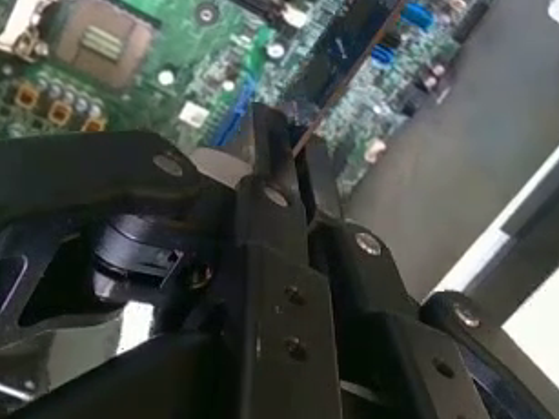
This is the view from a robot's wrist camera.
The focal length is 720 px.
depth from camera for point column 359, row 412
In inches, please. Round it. 3 inches
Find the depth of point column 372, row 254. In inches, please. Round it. 5 inches
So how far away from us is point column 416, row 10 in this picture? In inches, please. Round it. 14 inches
